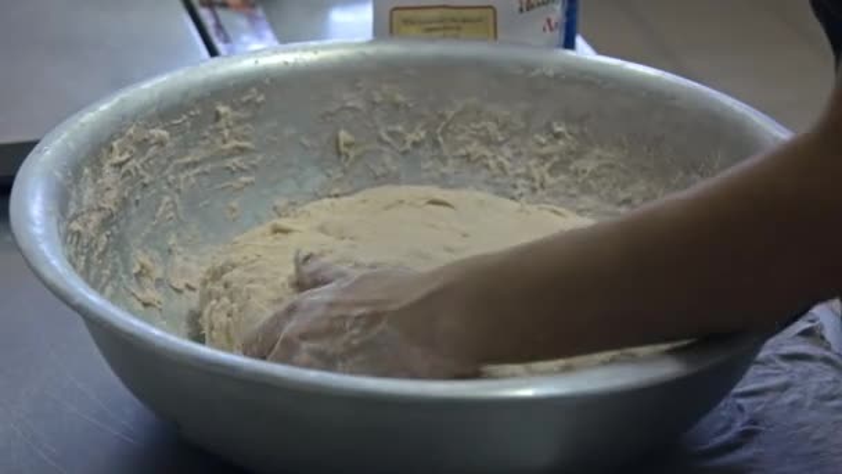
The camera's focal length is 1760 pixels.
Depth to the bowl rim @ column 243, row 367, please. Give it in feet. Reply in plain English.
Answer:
The camera is 3.2 feet from the bowl rim @ column 243, row 367.
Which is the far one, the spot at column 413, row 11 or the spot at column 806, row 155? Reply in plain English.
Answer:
The spot at column 413, row 11 is more distant.
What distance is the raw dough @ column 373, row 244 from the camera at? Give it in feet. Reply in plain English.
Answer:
That's 4.3 feet.
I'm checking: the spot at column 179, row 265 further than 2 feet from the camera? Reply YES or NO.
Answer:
YES
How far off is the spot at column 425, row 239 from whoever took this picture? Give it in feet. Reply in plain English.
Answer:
Around 4.3 feet.
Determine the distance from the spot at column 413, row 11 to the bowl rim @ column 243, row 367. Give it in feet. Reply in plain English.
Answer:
I'd say 1.7 feet.
